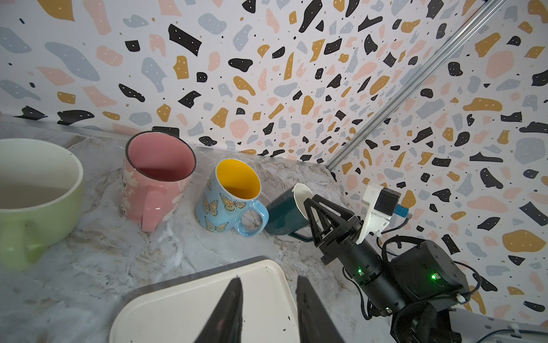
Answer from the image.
estimated width of the blue butterfly mug at 223,195 ... 0.12 meters
distance camera to the blue butterfly mug at 223,195 ... 0.30 meters
viewer distance to the pink ghost mug at 160,159 ... 0.31 meters
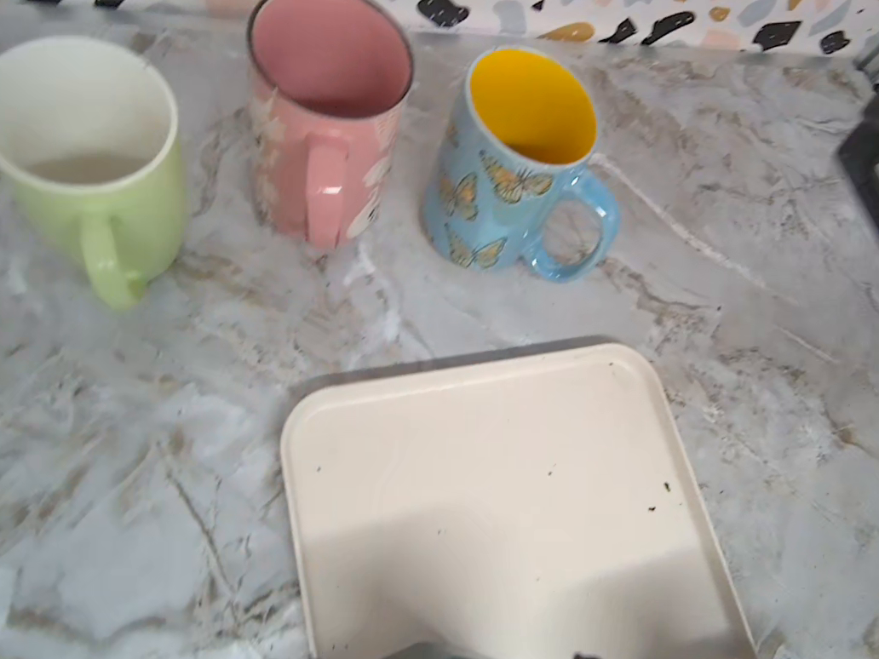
distance camera to the pink ghost mug at 331,58 ... 0.34 meters
viewer distance to the pale green ceramic mug at 70,100 ... 0.29 meters
